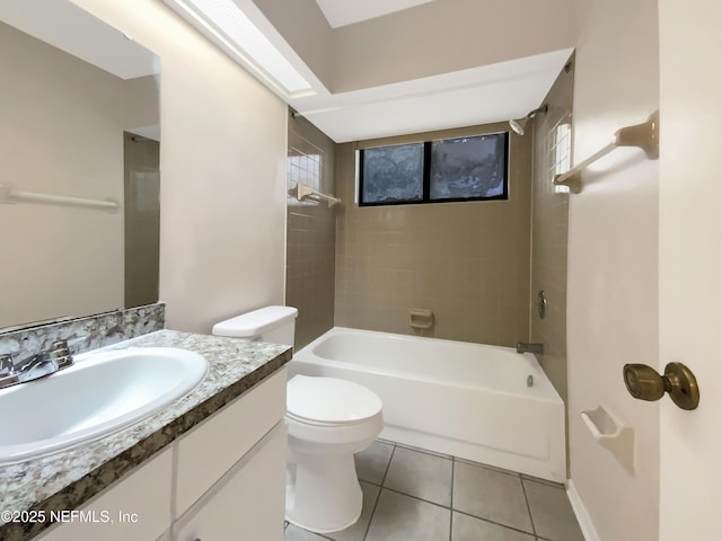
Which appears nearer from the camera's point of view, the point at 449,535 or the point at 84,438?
the point at 84,438

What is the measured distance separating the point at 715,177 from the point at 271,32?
5.09 ft

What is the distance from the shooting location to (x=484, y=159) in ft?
7.72

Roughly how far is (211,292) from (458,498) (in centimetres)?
154

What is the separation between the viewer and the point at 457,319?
234 cm

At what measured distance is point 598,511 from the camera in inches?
44.8

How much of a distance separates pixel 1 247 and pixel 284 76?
1466 mm

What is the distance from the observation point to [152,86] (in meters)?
1.06

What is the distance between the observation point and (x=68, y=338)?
2.70 feet

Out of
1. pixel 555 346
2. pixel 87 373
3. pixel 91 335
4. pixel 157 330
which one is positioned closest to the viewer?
pixel 87 373

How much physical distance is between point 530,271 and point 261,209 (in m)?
1.97

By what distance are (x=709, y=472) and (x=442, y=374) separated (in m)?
2.02

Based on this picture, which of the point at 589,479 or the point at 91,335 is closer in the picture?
the point at 91,335

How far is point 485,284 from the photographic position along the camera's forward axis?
2.27 metres

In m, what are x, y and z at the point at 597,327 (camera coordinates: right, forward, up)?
(0.96, 1.15, -0.23)

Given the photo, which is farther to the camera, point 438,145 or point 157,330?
point 438,145

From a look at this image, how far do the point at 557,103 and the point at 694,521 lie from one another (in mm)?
1893

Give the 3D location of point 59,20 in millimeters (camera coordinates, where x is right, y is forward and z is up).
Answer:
(-864, 813, 716)

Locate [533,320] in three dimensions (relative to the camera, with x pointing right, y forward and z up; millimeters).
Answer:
(1269, 2094, -370)

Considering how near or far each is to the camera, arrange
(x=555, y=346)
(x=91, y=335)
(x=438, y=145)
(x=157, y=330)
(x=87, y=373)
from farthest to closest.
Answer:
1. (x=438, y=145)
2. (x=555, y=346)
3. (x=157, y=330)
4. (x=91, y=335)
5. (x=87, y=373)

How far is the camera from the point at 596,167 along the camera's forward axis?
117 cm

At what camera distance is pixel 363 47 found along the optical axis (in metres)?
1.68

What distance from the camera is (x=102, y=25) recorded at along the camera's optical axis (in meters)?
0.91
